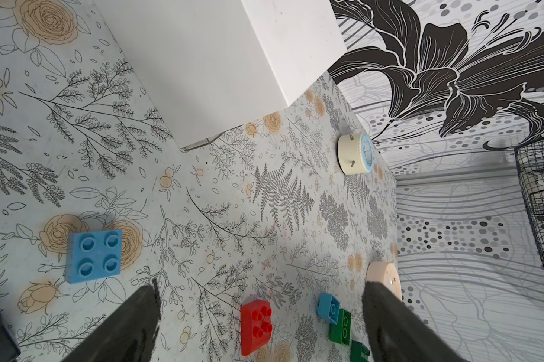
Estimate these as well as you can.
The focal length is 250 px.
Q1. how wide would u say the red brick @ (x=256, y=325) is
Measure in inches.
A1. About 1.4in

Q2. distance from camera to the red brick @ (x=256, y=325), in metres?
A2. About 0.287m

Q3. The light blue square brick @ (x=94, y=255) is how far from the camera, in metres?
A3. About 0.184m

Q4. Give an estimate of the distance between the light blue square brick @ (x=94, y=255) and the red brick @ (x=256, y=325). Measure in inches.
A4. About 7.7in

